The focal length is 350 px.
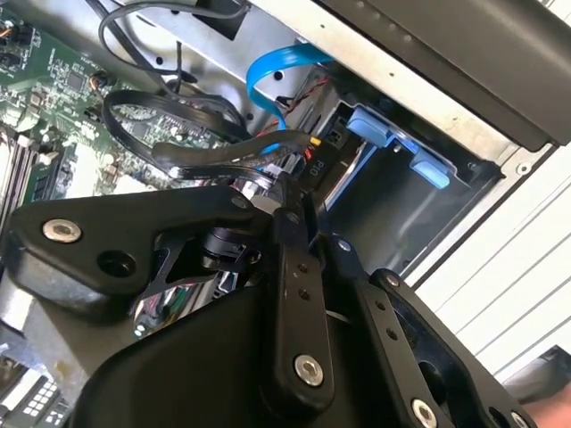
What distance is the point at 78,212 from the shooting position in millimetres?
78

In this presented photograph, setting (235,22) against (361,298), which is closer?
(361,298)

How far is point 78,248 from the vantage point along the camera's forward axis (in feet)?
0.229

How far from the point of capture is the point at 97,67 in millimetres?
271

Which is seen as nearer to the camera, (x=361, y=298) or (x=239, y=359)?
(x=239, y=359)

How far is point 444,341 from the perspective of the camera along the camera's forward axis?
9.7cm

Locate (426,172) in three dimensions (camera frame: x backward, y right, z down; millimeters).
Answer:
(-140, 56, -16)

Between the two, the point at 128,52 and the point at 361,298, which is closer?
the point at 361,298

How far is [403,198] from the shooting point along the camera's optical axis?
0.661 feet

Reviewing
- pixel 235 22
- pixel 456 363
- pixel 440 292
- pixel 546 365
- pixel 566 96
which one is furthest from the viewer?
pixel 546 365

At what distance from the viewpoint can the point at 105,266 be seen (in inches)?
2.85

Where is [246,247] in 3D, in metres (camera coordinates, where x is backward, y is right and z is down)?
(-0.110, -0.012, 0.011)

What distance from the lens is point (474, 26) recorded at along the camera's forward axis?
110 mm

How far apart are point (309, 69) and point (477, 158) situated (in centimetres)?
9.7

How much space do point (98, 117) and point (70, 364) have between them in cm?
27.2

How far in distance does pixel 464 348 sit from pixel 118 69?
29.6 centimetres

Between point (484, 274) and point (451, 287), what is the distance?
0.032 metres

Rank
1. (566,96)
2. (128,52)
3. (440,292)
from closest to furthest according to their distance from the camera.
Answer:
(566,96) < (128,52) < (440,292)

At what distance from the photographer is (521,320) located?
35.6 centimetres

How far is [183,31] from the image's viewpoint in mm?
182

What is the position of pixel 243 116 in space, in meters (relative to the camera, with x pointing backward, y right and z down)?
(-0.281, -0.033, -0.077)

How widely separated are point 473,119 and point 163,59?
0.237m

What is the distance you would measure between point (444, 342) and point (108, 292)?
85mm
